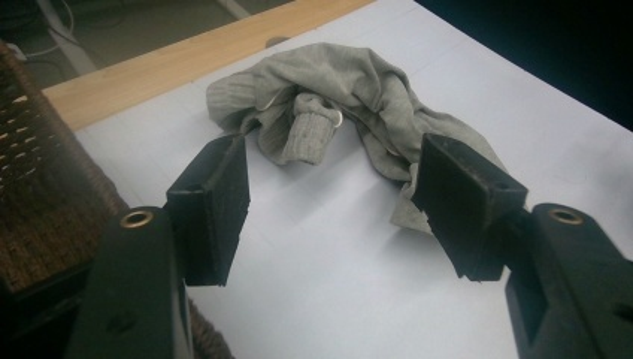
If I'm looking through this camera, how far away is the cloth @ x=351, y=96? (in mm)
316 millimetres

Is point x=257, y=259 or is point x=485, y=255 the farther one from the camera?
Point x=257, y=259

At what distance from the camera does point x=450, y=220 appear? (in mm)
92 millimetres

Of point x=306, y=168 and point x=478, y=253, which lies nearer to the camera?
Point x=478, y=253

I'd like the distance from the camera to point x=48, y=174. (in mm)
272 millimetres

